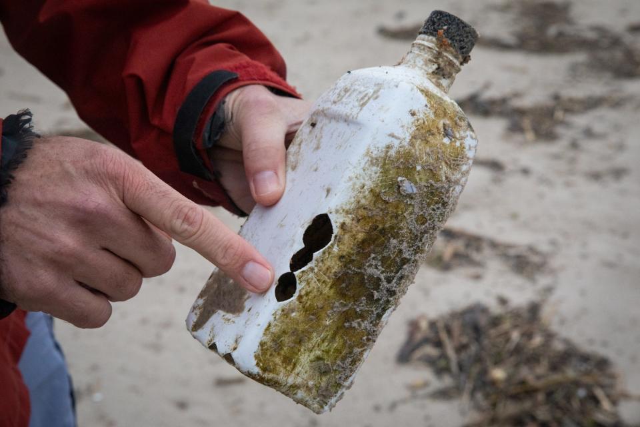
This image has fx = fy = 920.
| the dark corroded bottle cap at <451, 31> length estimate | 30 mm |
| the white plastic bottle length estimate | 213 mm |
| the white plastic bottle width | 79 mm |
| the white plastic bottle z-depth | 466 mm |
